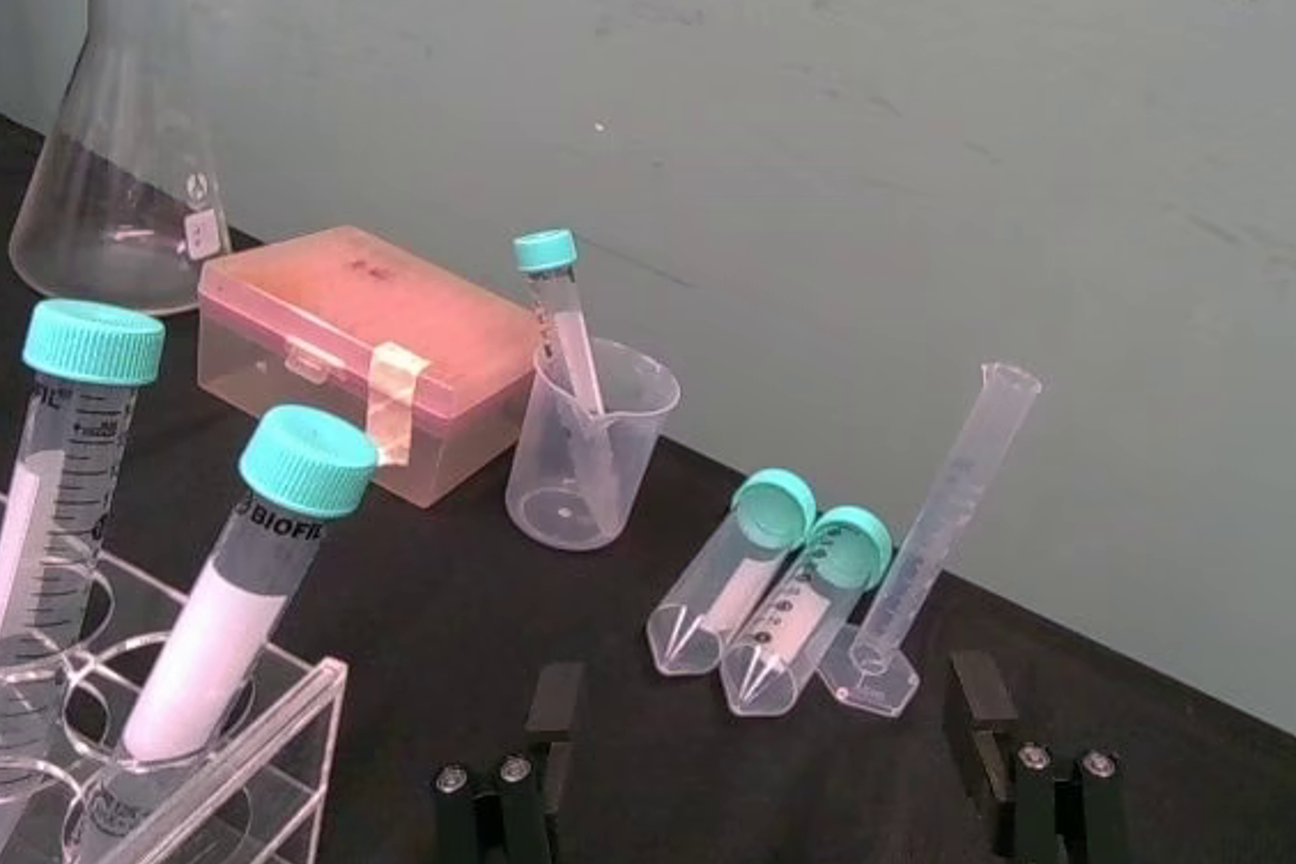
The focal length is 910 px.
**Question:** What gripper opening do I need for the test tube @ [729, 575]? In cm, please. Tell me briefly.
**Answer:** The real-world width of the test tube @ [729, 575] is close to 3.0 centimeters.

